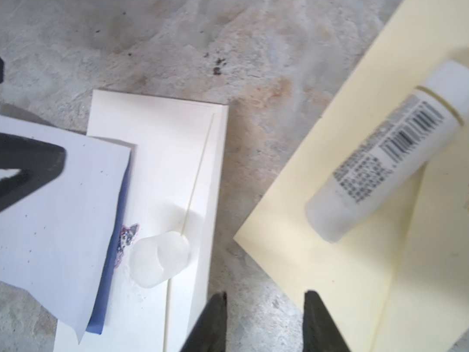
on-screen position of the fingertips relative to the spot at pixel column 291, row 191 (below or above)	below
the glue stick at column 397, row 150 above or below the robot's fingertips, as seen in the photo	above
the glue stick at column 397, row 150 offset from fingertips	63 millimetres to the right, 27 millimetres up, 50 millimetres forward
